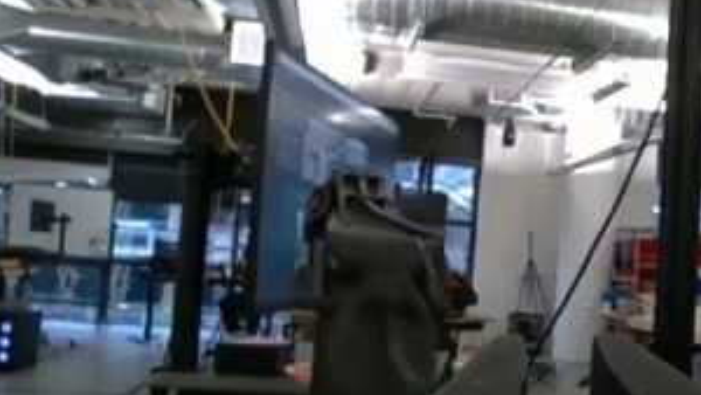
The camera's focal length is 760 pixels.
Operator: What's the z-distance of the spot at pixel (38, 300) from the camera?
Robot: 5.51 m.
Operator: Would you say the spot at pixel (482, 241) or the spot at pixel (634, 15) is farther from the camera?
Robot: The spot at pixel (482, 241).
Operator: Distance of the spot at pixel (431, 5) from the lens?
Robot: 3.94 m.
Operator: the camera and the spot at pixel (8, 234) less than 9 m apart? Answer yes or no.
Robot: Yes.
Operator: What depth does the camera see the spot at pixel (127, 174) at?
Robot: 5.55 m.
Operator: How much is the distance from the spot at pixel (68, 104) to the spot at pixel (634, 15)?
Robot: 3.89 m.
Operator: Along the viewing direction, how far away is the spot at pixel (68, 104)?
Robot: 5.71 m.
